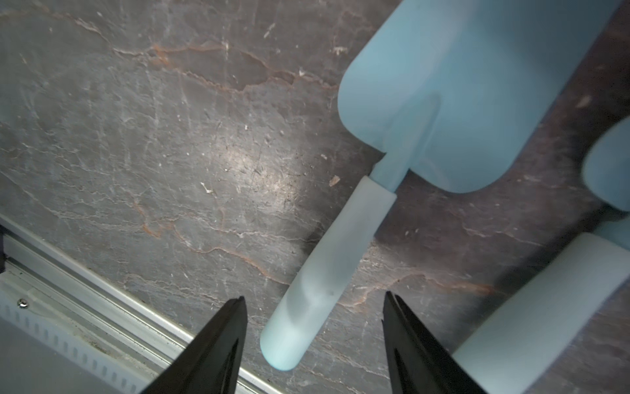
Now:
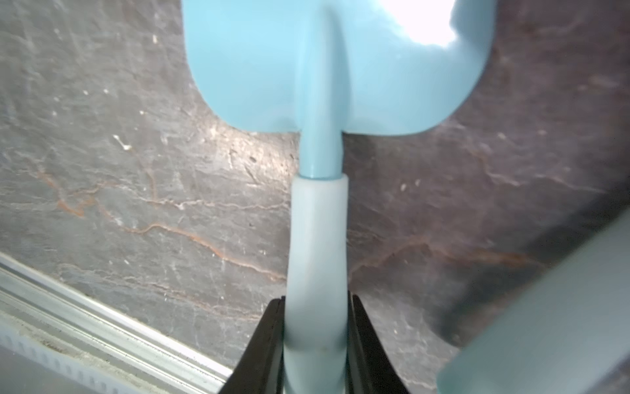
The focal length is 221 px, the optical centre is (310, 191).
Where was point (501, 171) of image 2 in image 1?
[473, 227]
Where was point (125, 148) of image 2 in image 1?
[207, 191]
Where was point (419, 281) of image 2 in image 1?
[418, 302]
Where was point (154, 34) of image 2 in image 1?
[246, 125]
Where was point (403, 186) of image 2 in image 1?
[406, 232]
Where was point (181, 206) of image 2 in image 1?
[241, 235]
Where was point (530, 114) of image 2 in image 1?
[489, 193]
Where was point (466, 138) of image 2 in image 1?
[449, 204]
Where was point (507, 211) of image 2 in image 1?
[478, 254]
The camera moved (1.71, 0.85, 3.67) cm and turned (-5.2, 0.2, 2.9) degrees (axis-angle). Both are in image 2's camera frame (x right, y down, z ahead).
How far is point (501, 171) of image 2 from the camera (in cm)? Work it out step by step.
Same point in image 1: (473, 227)
Lens distortion: small
Corrected for the turn = (473, 227) rotated by (5.2, -0.2, -2.9) degrees = (471, 198)
Parallax in x = 471 − 501 = -30 px
Pixels from centre = 471 − 310 = 161 px
Depth = (focal length × move right − pixels from centre × move ahead) / parallax = (221 × 1.71 − 161 × 3.67) / (-30) = (377.91 − 590.87) / (-30) = -212.96 / (-30) = 7.1 cm
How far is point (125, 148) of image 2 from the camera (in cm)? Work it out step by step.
Same point in image 1: (207, 191)
Lens distortion: small
Corrected for the turn = (207, 191) rotated by (5.2, -0.2, -2.9) degrees = (205, 176)
Parallax in x = 205 − 125 = 80 px
Pixels from centre = 205 − 310 = -105 px
Depth = (focal length × move right − pixels from centre × move ahead) / parallax = (221 × 1.71 − (-105) × 3.67) / 80 = (377.91 − (-385.35)) / 80 = 763.26 / 80 = 9.5 cm
